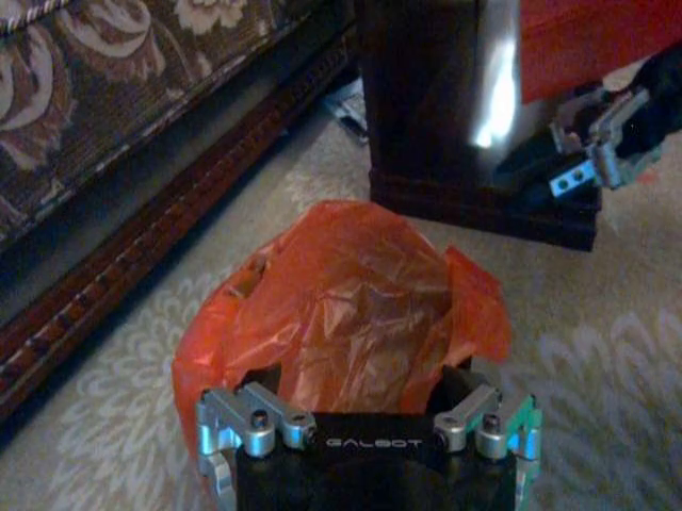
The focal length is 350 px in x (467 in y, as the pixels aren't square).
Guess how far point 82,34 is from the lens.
roughly 0.513 meters
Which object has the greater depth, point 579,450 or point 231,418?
point 579,450
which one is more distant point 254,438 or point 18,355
point 18,355
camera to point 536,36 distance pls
roughly 0.512 meters
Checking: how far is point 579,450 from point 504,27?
roughly 0.473 meters
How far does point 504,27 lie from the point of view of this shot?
roughly 0.549 meters
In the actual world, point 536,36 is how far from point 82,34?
roughly 0.673 meters
